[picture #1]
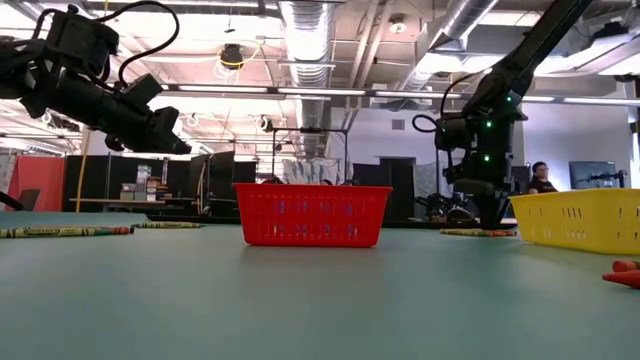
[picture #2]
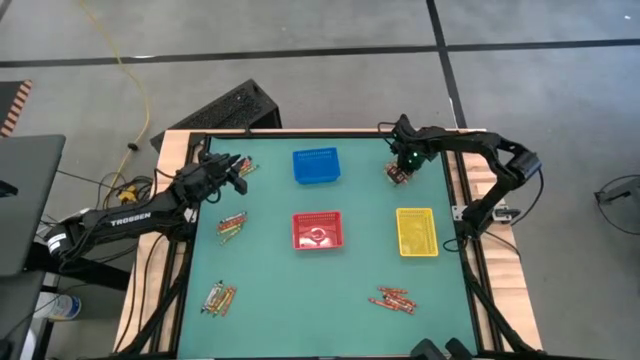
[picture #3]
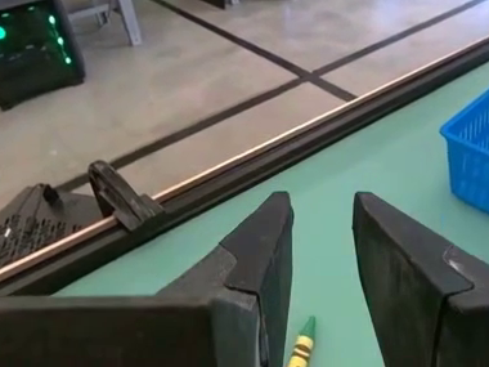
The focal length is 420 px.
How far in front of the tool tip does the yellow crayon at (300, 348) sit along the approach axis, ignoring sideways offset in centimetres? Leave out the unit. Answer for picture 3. 7.2
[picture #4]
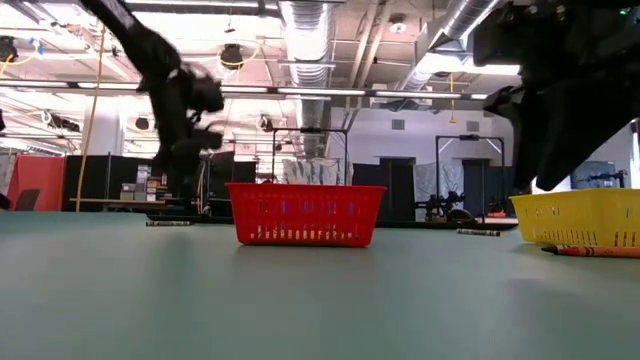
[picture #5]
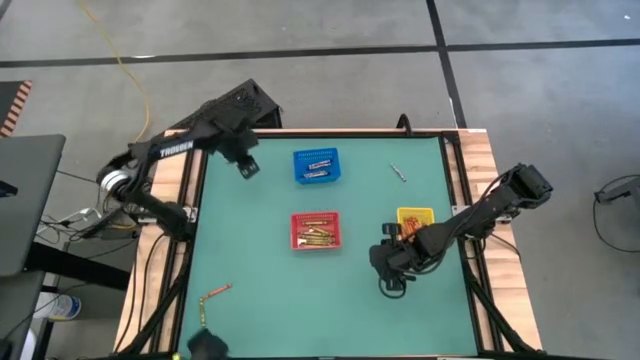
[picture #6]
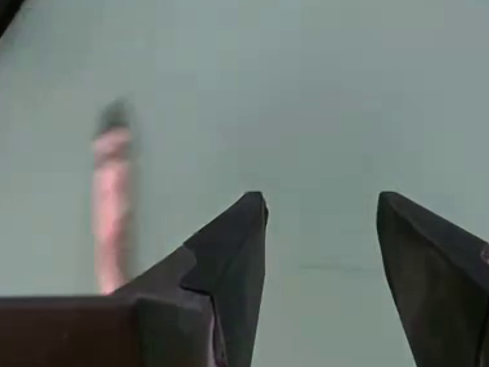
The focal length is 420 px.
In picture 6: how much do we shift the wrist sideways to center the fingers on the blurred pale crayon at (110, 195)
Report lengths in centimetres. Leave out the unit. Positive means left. 8.1
